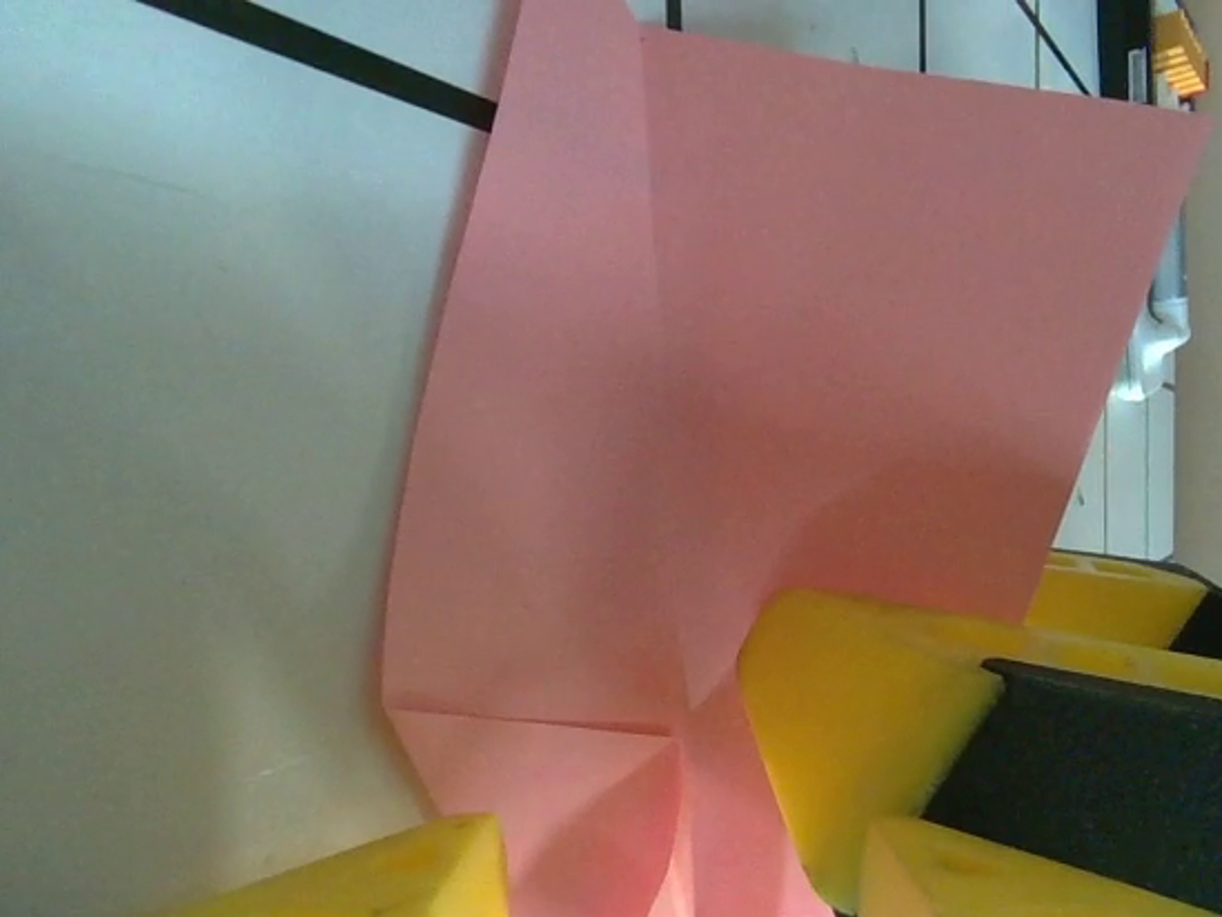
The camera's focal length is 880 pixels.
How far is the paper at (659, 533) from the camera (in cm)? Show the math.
Physical size ≈ 7.3 cm
Endpoints: (411, 469), (961, 611)
Size in pixels = √((961 − 411)² + (611 − 469)²) = 568 px
Distance from the camera = focal length × physical size ÷ size in pixels = 880 × 7.3 ÷ 568 = 11.3 cm
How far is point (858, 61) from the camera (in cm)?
18.2
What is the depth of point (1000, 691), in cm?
8.8
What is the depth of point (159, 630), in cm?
7.7
